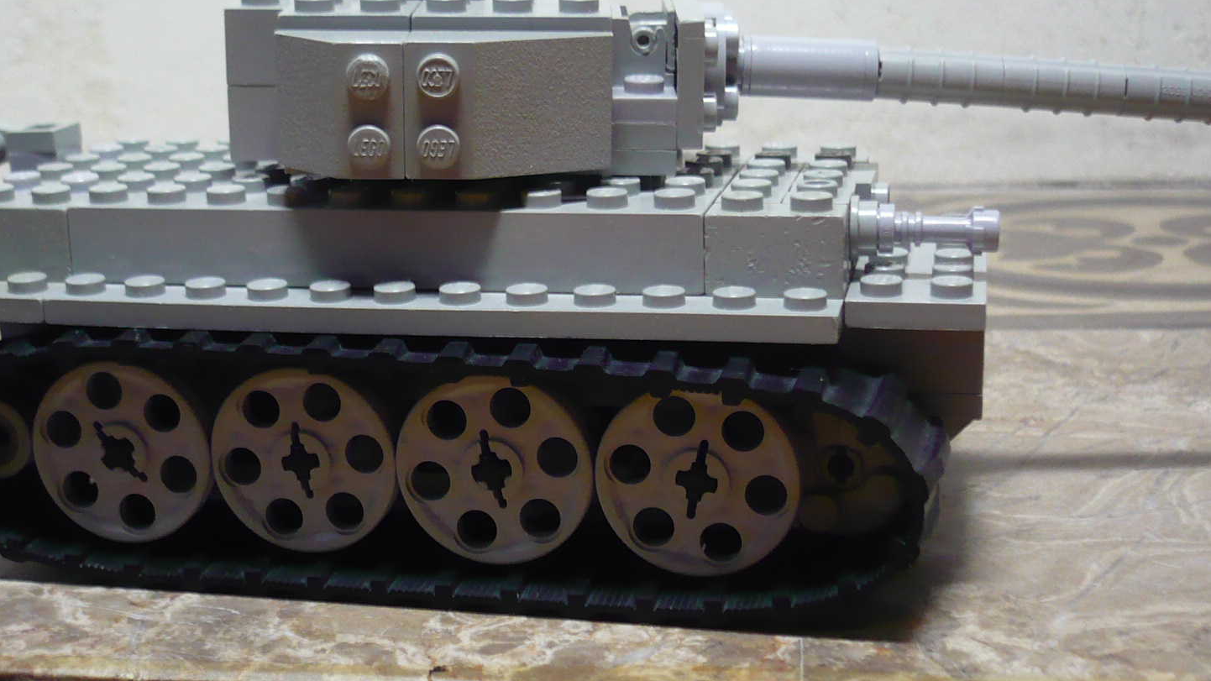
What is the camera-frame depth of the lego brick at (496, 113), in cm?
20.4
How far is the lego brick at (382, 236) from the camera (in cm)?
21.3
